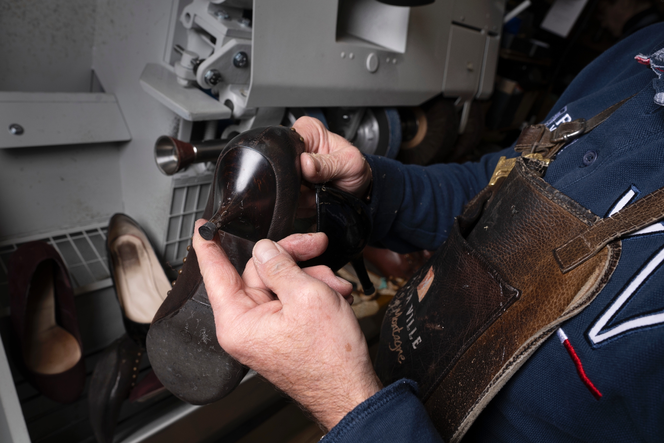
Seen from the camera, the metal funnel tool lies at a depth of 46.1cm.
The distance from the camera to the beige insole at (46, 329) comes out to 54.2cm.
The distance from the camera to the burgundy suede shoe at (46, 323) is 54.5cm.
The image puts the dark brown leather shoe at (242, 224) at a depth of 32.7cm.
